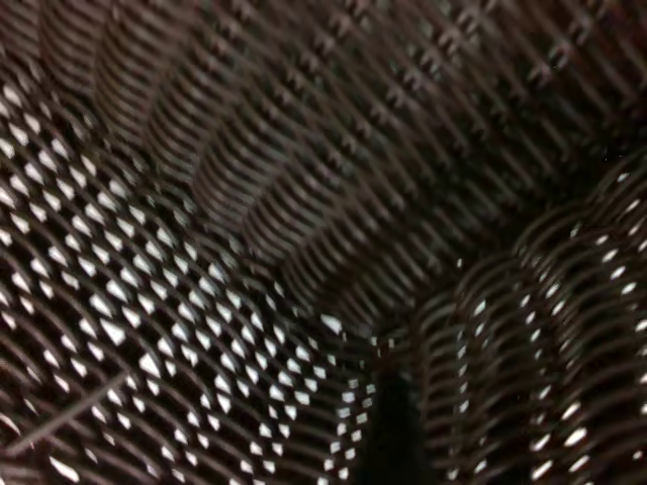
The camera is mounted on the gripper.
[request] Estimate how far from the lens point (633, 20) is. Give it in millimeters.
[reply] 149 millimetres
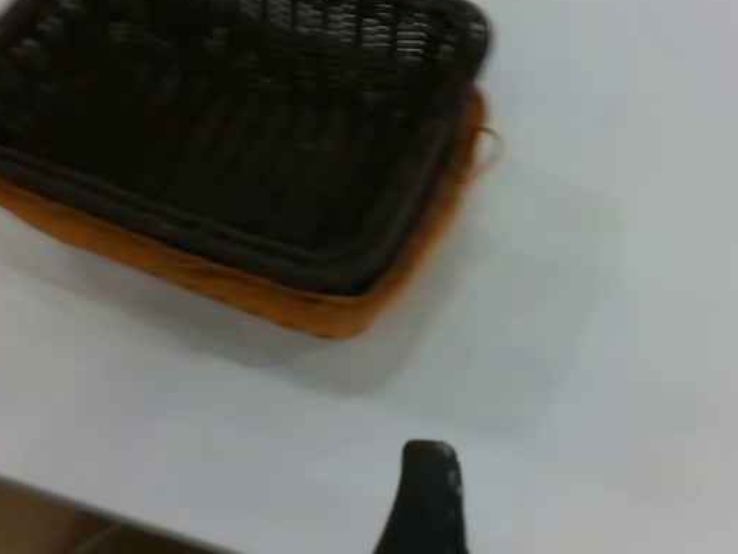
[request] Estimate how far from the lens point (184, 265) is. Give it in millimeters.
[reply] 496 millimetres
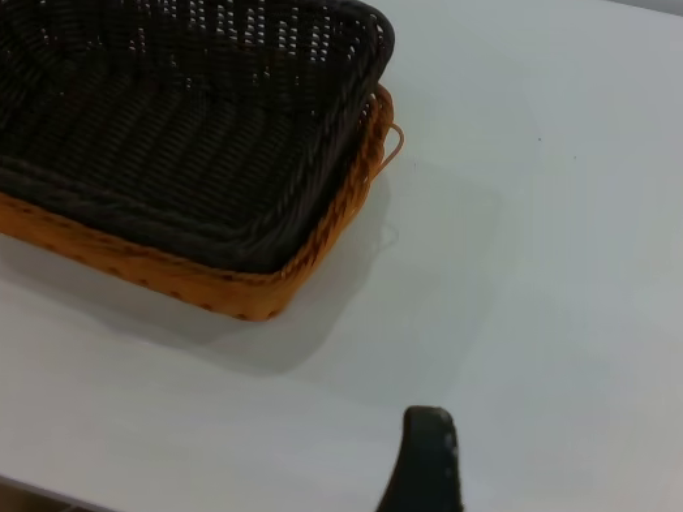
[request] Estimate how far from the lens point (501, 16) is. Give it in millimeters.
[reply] 716 millimetres
